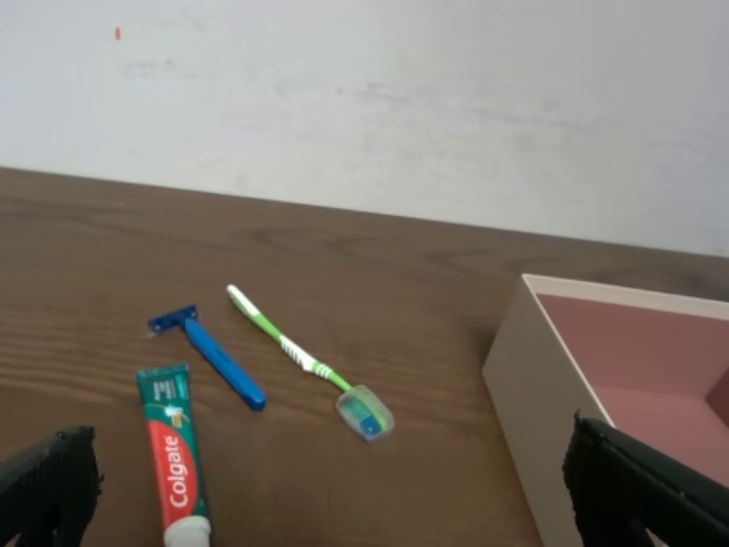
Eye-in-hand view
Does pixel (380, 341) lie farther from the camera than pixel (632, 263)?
no
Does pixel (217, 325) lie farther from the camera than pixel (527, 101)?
no
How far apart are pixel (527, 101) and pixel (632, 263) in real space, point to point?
24.8 centimeters
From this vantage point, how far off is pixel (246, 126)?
56.2 centimeters
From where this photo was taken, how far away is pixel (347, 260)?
51.7 centimeters
